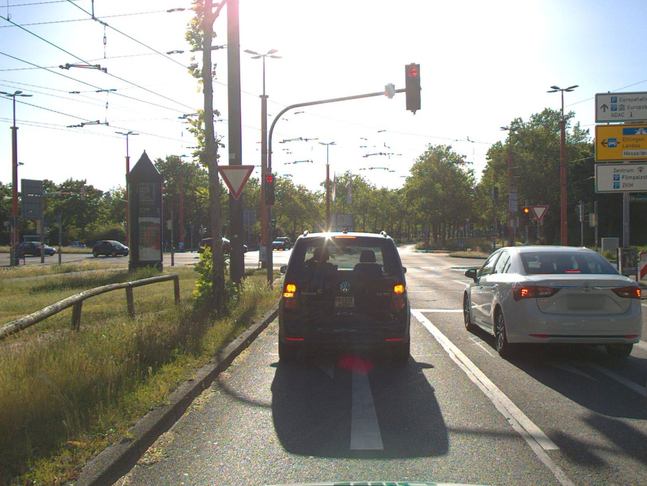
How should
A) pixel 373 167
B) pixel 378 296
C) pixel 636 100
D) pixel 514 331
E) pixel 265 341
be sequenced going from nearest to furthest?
pixel 378 296 < pixel 514 331 < pixel 265 341 < pixel 636 100 < pixel 373 167

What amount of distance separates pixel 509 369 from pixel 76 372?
4.91m

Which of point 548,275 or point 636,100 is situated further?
point 636,100

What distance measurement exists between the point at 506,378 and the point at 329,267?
3253mm

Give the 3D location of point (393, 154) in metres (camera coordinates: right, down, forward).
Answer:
(4.14, -5.01, 38.62)

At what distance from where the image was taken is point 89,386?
19.7ft

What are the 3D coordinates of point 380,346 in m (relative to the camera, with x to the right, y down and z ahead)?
(0.72, 1.24, 8.23)

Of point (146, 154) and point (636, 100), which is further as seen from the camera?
point (146, 154)

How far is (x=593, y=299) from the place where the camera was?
8.04 meters

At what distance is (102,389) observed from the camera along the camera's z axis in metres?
5.65

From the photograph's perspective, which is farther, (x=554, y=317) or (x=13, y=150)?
(x=13, y=150)

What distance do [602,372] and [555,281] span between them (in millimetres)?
1173

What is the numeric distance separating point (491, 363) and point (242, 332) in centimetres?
384

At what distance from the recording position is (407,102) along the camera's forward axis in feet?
55.0

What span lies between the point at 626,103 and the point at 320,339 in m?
18.2

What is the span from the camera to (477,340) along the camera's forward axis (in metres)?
10.2

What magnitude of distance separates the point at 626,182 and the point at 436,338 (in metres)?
14.8

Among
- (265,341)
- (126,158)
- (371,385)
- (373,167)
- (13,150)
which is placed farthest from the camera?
(126,158)

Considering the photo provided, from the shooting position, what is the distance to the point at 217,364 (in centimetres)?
755

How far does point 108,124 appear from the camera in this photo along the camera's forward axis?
22.2 meters

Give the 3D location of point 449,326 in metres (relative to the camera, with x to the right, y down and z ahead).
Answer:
(2.32, 1.45, 11.92)

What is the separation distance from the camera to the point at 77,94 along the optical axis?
22553 millimetres

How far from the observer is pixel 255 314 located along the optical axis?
12.0 m
